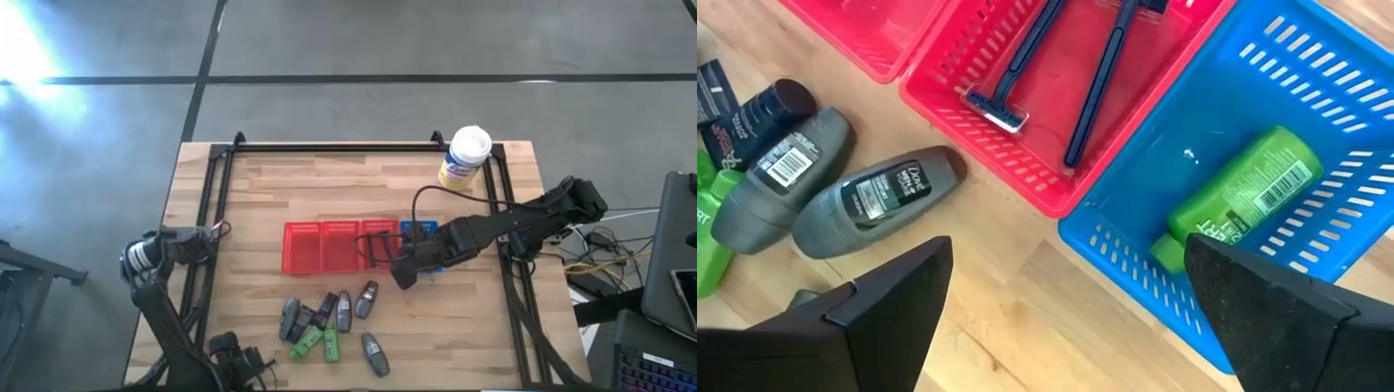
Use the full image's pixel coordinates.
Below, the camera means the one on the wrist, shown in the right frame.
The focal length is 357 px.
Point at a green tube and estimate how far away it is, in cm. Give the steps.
Pixel: (1241, 196)
Endpoints: (1157, 261), (1305, 143)
Apparent size = sqrt((1305 - 1157)^2 + (261 - 143)^2) = 189 px
True size: about 9.9 cm
Depth = focal length * true size / apparent size = 357 * 9.9 / 189 = 18.7 cm
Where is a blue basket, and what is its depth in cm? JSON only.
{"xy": [1307, 88], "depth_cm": 19.2}
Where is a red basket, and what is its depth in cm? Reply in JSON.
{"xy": [1022, 191], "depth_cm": 18.0}
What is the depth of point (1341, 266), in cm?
15.8
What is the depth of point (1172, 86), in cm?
16.6
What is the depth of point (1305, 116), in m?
0.204
